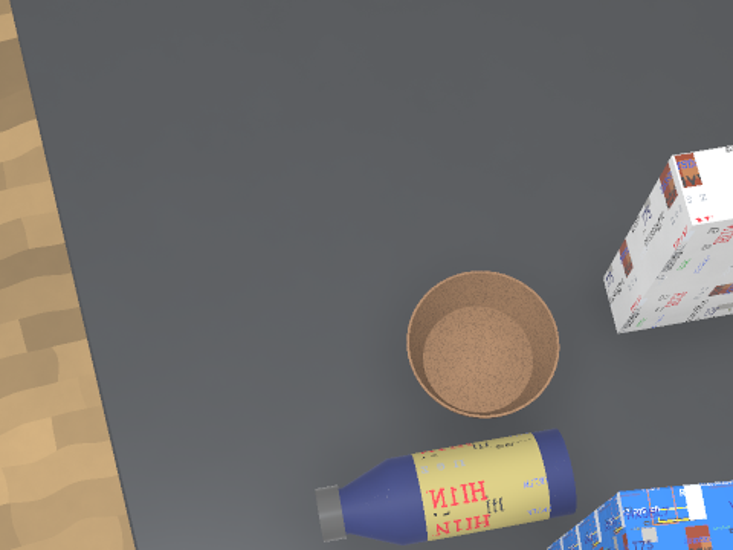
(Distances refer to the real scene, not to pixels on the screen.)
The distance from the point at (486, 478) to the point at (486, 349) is 4 inches.
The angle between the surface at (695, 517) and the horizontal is 0°.
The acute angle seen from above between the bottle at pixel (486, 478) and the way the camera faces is 82°.
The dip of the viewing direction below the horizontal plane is 70°.
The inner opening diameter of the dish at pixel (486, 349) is 3 inches.
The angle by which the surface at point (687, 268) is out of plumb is 0°.
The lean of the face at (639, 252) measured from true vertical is 0°.
